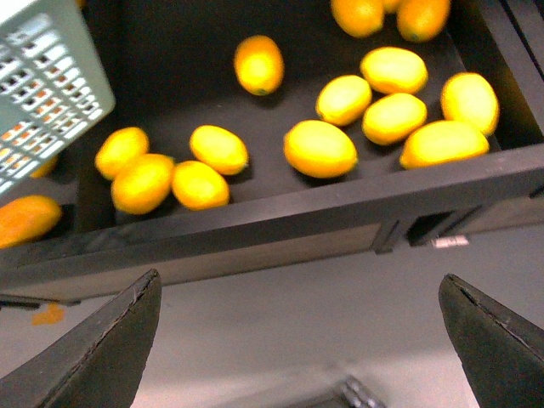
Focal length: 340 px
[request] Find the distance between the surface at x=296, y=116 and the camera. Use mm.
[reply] 492
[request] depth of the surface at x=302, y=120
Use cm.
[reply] 48.8
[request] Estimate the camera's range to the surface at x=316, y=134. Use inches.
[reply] 16.3
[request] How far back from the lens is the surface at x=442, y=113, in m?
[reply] 0.443
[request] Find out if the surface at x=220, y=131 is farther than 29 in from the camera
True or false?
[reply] False
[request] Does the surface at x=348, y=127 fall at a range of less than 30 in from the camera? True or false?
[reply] True
